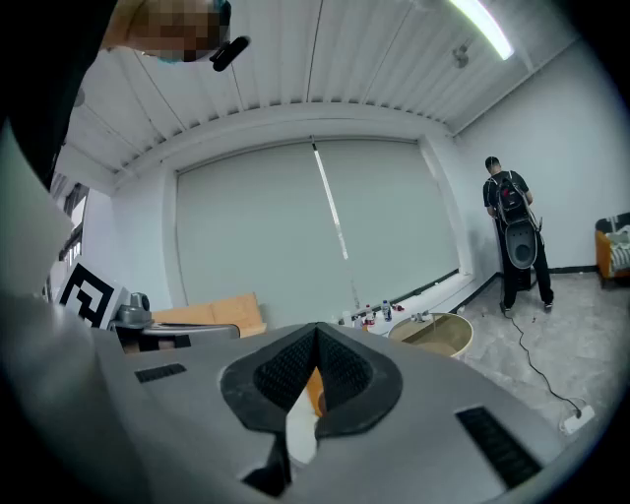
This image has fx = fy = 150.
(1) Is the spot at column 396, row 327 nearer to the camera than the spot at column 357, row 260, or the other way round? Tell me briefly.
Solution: Going with the spot at column 396, row 327.
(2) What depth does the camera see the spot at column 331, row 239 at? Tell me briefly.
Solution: Close to 153 centimetres.
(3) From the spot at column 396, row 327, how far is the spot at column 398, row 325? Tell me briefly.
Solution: I get 3 centimetres.
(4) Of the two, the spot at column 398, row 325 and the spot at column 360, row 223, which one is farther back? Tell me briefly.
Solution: It would be the spot at column 360, row 223.
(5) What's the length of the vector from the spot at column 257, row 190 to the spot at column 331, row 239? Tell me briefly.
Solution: Estimated: 95 centimetres.
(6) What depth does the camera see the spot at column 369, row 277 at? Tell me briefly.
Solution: Roughly 154 centimetres from the viewpoint.
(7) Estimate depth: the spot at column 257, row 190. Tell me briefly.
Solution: About 148 centimetres from the camera.
